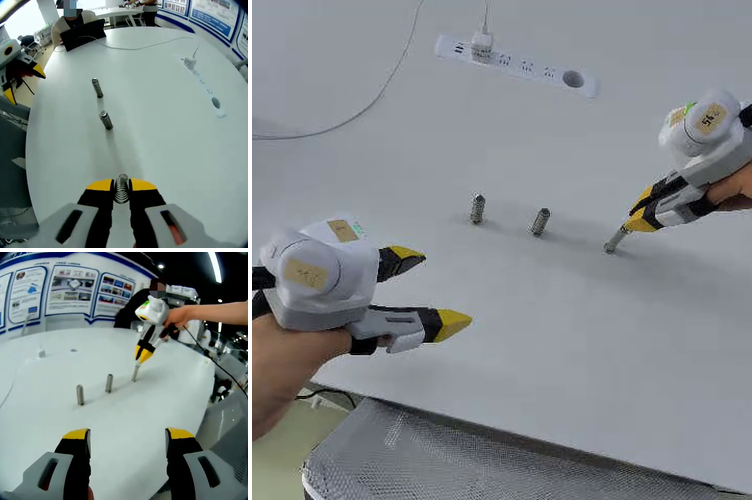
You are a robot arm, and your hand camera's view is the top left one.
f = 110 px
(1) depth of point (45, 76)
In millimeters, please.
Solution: 189
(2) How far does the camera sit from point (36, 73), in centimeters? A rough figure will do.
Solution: 18
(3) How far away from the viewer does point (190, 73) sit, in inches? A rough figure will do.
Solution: 12
